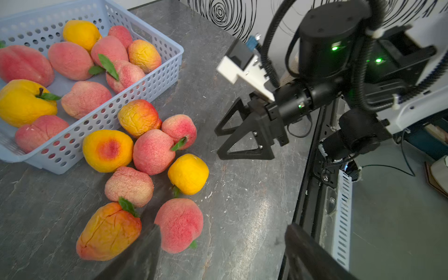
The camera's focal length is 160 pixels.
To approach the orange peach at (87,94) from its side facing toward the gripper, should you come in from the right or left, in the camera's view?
right
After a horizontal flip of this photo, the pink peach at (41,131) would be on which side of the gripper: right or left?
right
